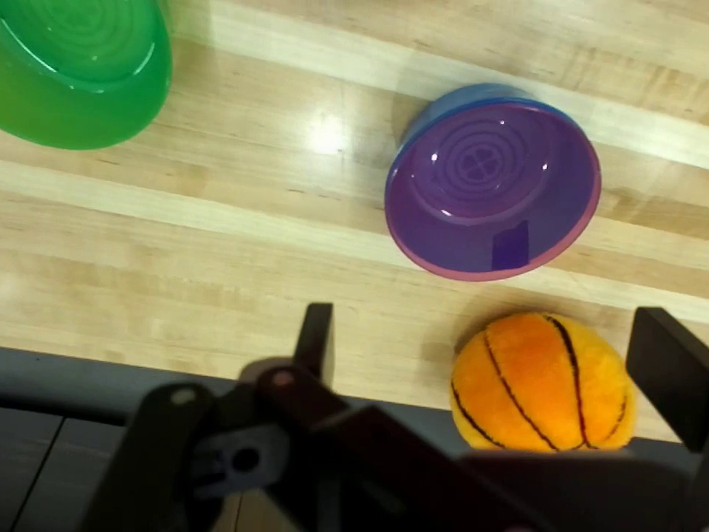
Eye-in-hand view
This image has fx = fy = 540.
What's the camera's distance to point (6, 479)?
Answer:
The distance between the lens and point (6, 479) is 162.2 cm.
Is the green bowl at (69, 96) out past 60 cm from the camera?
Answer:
No.
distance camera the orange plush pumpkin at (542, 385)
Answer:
In this image, the depth of the orange plush pumpkin at (542, 385) is roughly 36.3 cm.
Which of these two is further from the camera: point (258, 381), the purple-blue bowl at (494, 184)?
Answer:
In terms of distance to the camera, between point (258, 381) and the purple-blue bowl at (494, 184) the larger belongs to the purple-blue bowl at (494, 184).
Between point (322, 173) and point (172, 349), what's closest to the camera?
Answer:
Looking at point (322, 173) and point (172, 349), what sits nearer the lens is point (322, 173).
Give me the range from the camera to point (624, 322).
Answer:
Point (624, 322) appears at a camera distance of 43.6 cm.
